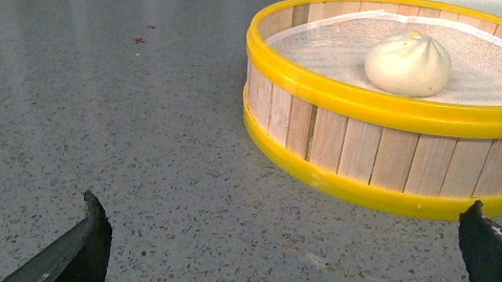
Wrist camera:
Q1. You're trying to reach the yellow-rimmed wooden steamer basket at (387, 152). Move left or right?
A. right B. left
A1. A. right

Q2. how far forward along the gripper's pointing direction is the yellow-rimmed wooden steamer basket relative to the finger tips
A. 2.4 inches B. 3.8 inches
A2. B. 3.8 inches

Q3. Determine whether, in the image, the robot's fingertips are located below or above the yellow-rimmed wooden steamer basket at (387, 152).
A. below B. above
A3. A. below

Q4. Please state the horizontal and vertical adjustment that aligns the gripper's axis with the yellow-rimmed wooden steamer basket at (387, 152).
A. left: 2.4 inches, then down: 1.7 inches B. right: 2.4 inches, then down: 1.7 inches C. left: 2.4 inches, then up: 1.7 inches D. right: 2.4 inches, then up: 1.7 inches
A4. B. right: 2.4 inches, then down: 1.7 inches

